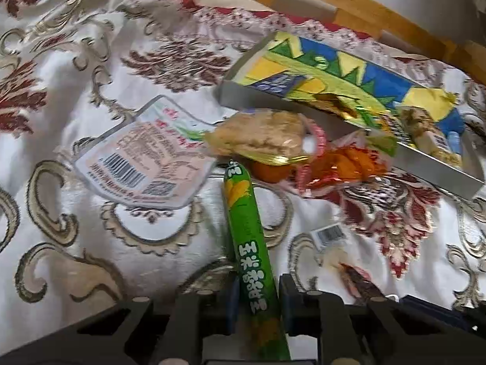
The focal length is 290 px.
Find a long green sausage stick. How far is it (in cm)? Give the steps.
Position in the image: (254, 251)
Endpoints: (237, 265), (269, 258)
Span in pixels = sqrt((269 - 237)^2 + (265 - 258)^2) = 33 px
Actual span: about 1.6 cm
Distance from the camera = focal length * actual span / span in pixels = 290 * 1.6 / 33 = 14.1 cm
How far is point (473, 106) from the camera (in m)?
0.421
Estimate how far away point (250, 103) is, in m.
0.312
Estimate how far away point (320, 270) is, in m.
0.186
